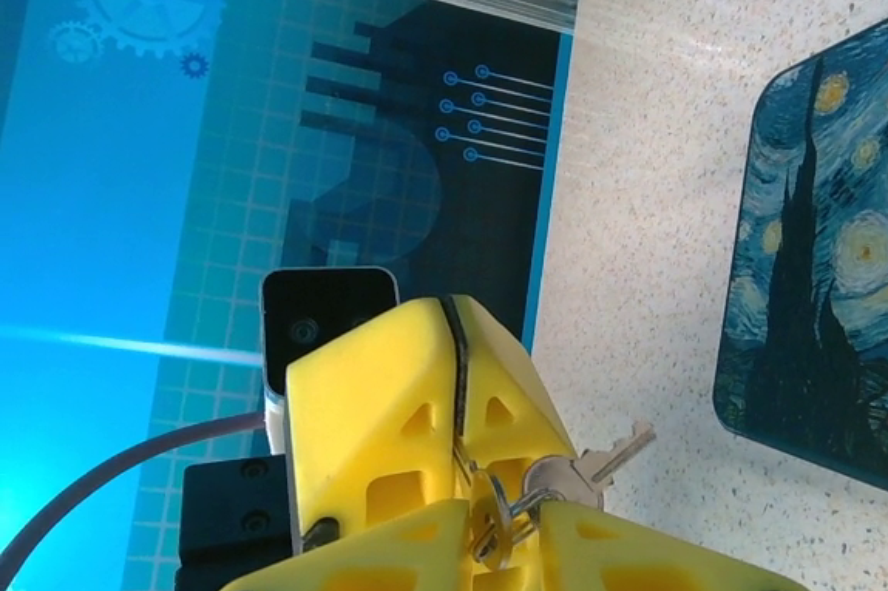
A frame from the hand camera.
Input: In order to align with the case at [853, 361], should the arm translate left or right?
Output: Right
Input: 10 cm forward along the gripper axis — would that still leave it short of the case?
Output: No
